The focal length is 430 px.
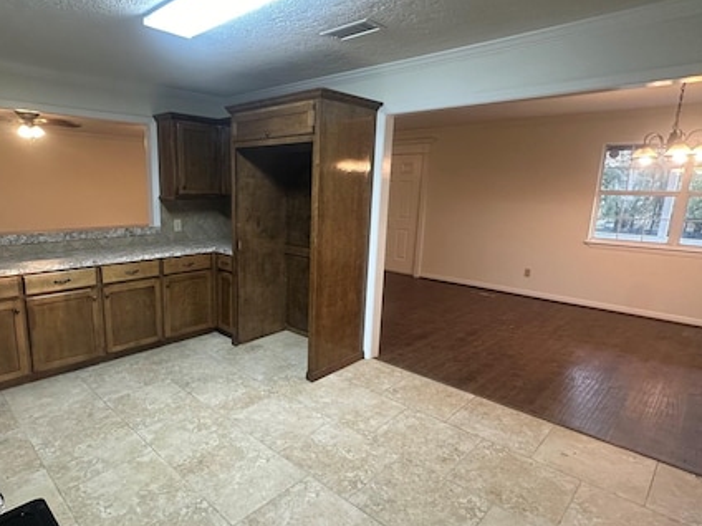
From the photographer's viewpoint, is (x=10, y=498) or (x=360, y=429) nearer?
(x=10, y=498)

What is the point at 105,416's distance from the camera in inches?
101

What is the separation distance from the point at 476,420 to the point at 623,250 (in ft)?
12.9

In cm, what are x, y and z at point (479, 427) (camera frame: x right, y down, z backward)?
(79, 106, -288)

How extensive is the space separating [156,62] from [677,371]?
4990mm

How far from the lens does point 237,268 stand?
3771mm

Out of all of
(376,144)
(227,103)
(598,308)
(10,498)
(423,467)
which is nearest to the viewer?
(10,498)

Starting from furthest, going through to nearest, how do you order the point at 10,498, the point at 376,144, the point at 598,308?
the point at 598,308 → the point at 376,144 → the point at 10,498

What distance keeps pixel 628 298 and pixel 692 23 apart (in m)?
4.09

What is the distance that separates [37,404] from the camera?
8.58 feet

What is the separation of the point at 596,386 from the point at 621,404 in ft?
0.90

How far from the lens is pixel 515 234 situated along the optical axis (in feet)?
21.4

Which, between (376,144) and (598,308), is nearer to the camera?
(376,144)

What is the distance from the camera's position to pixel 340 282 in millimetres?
3455

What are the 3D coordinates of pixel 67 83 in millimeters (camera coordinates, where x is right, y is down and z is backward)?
(-2420, -1526, -3355)

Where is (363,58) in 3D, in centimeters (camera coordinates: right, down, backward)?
(6, -152, -330)

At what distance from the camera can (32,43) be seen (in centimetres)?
260

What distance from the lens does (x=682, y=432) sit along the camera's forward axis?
3.08 m

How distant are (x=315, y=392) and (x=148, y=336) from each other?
162 centimetres

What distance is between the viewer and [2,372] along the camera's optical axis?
8.87ft

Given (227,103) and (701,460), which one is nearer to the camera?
(701,460)

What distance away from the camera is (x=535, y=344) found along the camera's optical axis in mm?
4539

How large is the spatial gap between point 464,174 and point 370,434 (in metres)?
5.01
